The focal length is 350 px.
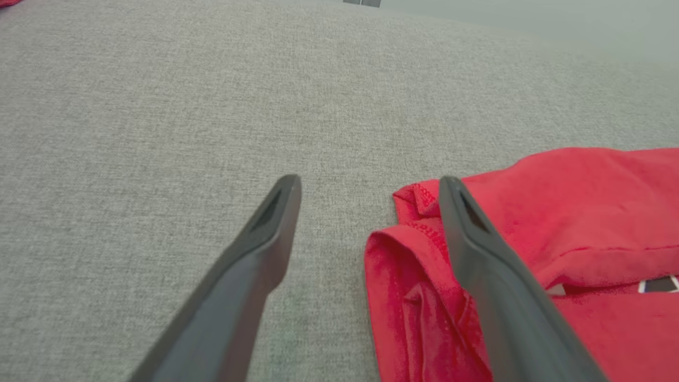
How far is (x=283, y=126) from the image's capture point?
20.2 centimetres

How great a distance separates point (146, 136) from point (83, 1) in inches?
7.42

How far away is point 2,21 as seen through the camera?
24.4cm

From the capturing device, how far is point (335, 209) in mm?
171

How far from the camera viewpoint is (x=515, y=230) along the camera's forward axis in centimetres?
16.1

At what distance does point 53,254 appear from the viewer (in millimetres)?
143

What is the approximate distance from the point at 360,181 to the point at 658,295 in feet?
0.52

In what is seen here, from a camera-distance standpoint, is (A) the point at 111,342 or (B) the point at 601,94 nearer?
(A) the point at 111,342

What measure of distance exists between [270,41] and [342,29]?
71mm

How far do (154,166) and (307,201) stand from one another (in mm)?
77

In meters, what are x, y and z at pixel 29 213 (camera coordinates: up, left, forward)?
(-0.010, 0.134, 0.152)

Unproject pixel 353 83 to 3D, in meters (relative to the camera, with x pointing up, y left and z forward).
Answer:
(0.076, -0.010, 0.238)

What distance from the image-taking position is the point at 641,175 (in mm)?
199

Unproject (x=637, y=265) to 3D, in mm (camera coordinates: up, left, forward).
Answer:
(-37, -146, 158)

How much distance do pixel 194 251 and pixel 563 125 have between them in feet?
0.84

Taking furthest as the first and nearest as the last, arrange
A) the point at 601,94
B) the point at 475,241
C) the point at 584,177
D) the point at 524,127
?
the point at 601,94 > the point at 524,127 > the point at 584,177 > the point at 475,241

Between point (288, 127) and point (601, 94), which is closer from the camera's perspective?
point (288, 127)

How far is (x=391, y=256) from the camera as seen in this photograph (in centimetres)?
14.8

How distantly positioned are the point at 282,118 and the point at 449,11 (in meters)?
0.60

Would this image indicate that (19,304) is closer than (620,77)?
Yes

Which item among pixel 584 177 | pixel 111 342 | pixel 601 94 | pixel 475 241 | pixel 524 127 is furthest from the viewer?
pixel 601 94

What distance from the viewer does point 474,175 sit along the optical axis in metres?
0.18

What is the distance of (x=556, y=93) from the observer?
272 mm
